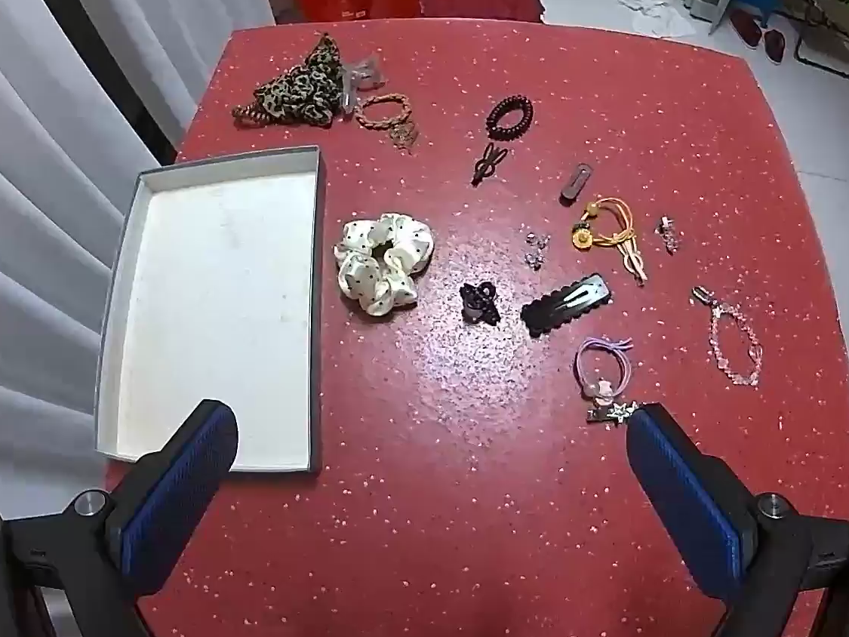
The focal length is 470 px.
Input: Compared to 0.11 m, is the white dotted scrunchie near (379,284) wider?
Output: No.
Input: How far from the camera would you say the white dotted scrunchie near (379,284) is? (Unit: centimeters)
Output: 37.1 cm.
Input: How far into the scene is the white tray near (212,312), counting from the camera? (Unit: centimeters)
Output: 39.3 cm.
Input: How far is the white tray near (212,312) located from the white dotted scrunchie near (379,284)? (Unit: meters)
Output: 0.162 m.
